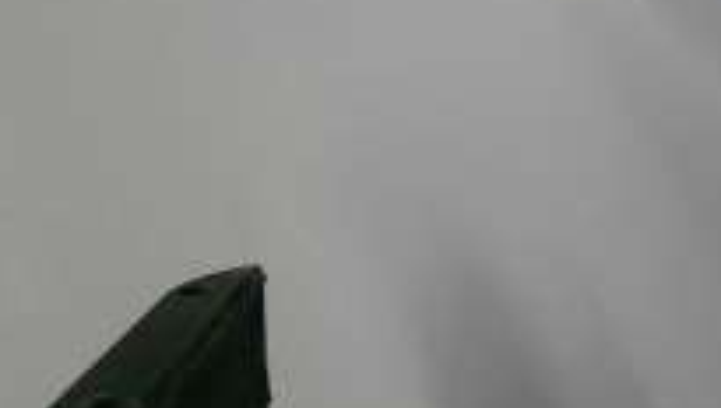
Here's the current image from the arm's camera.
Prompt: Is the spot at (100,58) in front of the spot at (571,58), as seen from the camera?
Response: no

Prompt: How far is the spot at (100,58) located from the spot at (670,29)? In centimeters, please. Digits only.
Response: 13.5

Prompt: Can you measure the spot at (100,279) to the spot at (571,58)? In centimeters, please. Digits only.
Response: 11.6

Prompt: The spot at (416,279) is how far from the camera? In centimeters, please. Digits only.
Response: 15.7

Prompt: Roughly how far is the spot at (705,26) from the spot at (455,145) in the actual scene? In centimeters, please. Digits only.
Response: 5.9

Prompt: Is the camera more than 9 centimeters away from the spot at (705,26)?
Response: yes

